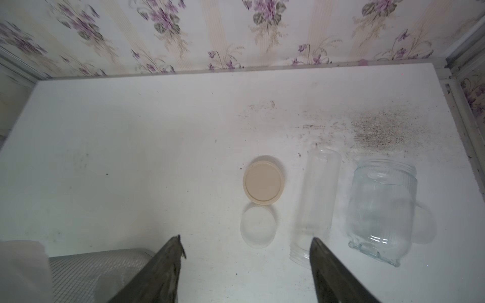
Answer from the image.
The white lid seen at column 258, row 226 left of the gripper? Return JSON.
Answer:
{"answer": false}
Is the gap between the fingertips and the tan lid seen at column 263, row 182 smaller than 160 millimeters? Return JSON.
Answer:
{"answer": false}
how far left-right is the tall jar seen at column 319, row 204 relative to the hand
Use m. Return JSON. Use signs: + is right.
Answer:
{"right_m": 0.137}
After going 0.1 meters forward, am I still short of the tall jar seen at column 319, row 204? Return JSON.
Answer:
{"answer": true}
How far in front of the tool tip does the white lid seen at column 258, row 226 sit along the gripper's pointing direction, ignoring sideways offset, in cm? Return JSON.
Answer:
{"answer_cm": 15.9}
